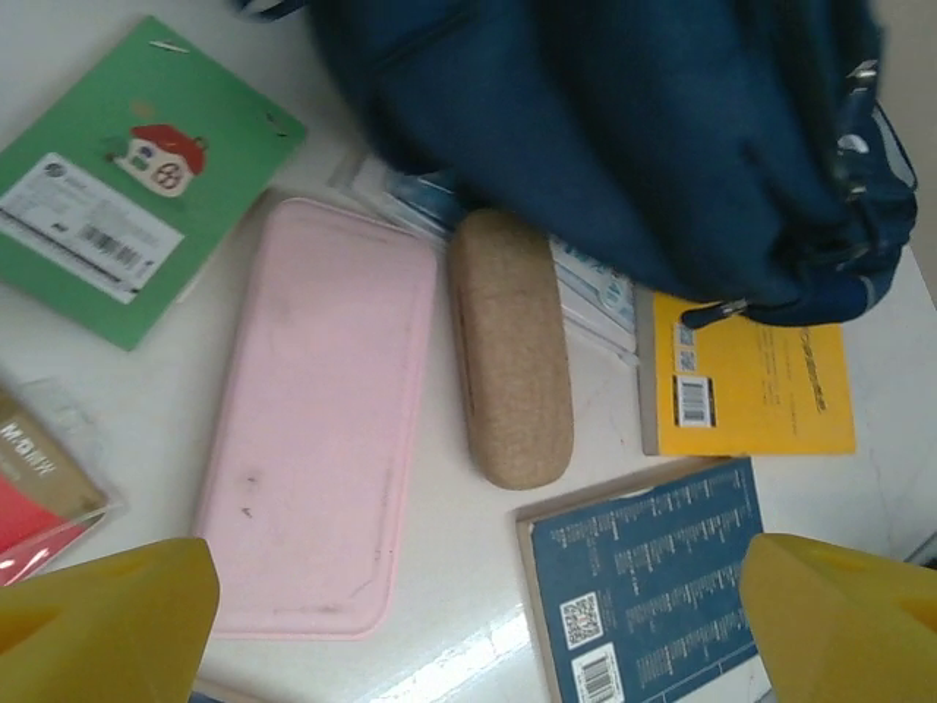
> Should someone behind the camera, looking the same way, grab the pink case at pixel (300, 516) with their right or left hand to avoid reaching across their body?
Left.
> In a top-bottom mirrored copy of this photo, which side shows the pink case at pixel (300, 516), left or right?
Left.
